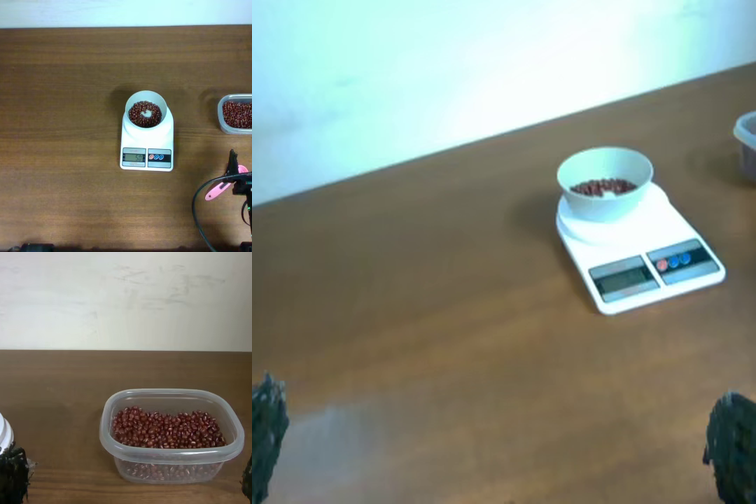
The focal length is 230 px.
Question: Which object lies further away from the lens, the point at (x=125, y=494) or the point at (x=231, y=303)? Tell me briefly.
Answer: The point at (x=231, y=303), it's more distant.

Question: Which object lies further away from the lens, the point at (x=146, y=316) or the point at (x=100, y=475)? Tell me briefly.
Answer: The point at (x=146, y=316), it's more distant.

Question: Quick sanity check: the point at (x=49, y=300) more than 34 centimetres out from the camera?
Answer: yes

